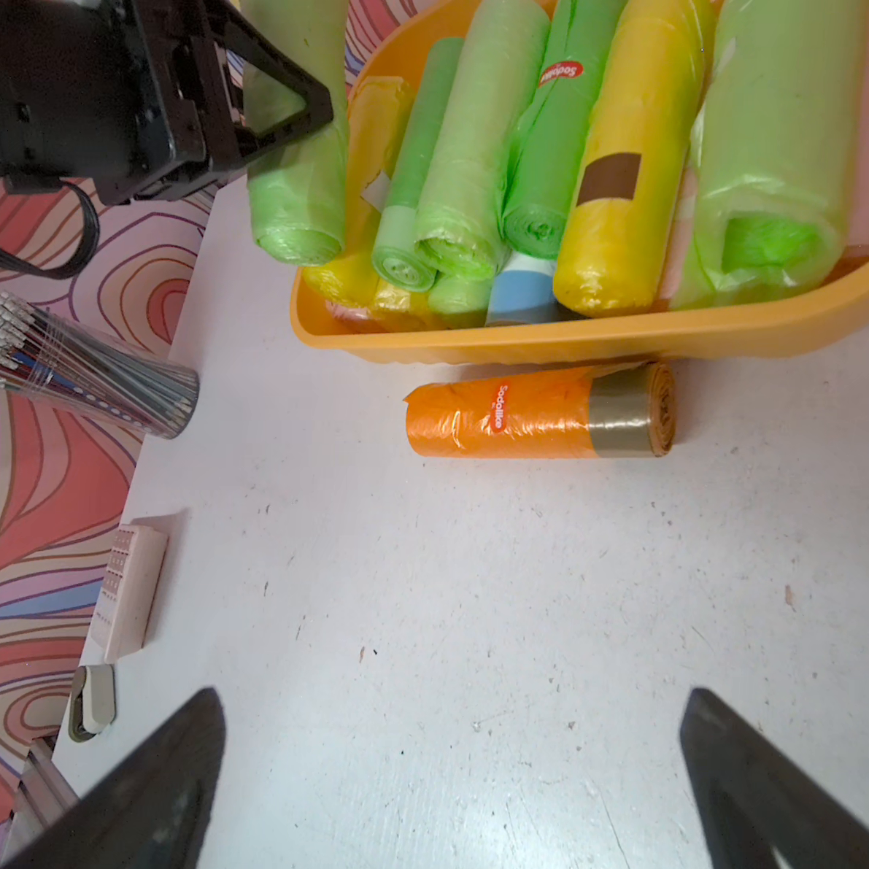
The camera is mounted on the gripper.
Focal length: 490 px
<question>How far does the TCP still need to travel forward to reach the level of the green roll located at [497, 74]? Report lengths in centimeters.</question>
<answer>26.1 cm from the fingertips.</answer>
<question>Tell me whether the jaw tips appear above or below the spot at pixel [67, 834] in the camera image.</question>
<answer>In the camera image, the jaw tips are above the spot at pixel [67, 834].</answer>
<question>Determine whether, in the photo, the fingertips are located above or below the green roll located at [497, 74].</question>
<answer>In the photo, the fingertips are below the green roll located at [497, 74].</answer>
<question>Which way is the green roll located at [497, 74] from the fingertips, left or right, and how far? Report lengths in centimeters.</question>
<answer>Looks like 2.3 cm right.</answer>
